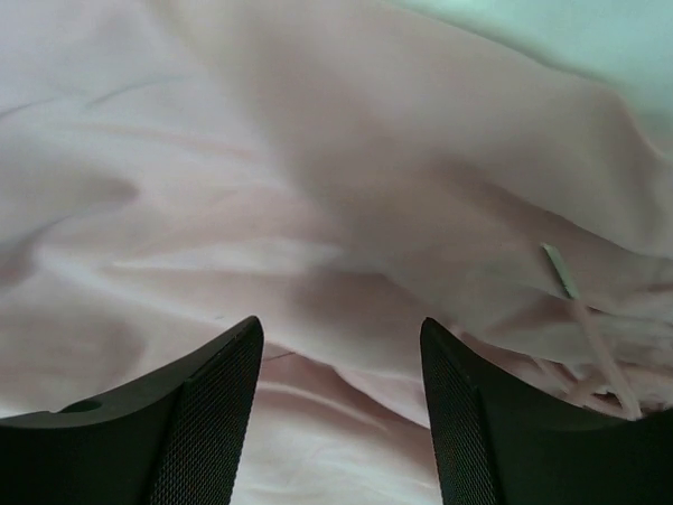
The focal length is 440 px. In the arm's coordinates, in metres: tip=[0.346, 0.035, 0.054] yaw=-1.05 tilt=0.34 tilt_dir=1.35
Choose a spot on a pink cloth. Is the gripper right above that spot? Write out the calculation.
Pink cloth: pixel (342, 170)
Spot straight below the gripper: (364, 267)
Gap right in the image ≈ -0.008 m
Gap up in the image ≈ 0.039 m
Image right, in the arm's axes = (cos(yaw), sin(yaw)) = (cos(-1.05), sin(-1.05)) = (0.498, -0.867)
Image up, in the arm's axes = (-sin(yaw), cos(yaw)) = (0.867, 0.498)
Move = gap right × image right + gap up × image up = -0.008 × (0.498, -0.867) + 0.039 × (0.867, 0.498) = (0.030, 0.026) m
New position = tip + move = (0.346, 0.035) + (0.030, 0.026) = (0.376, 0.061) m
Length of the move = √(0.030² + 0.026²) = 0.040 m
Lined up (within 0.02 m)? 0.040 ≥ 0.02, so no
